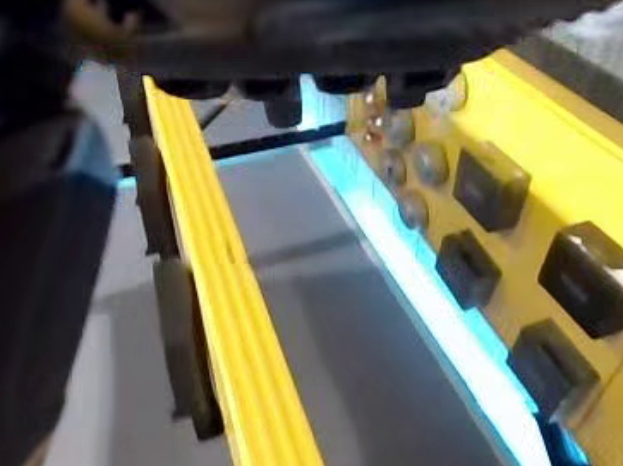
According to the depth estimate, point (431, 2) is 57mm from the camera.
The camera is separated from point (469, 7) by 58mm.
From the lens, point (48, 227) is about 45mm away.
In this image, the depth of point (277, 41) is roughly 66mm.
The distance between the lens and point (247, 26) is 61mm.
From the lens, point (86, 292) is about 54mm away.
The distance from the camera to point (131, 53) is 62mm.
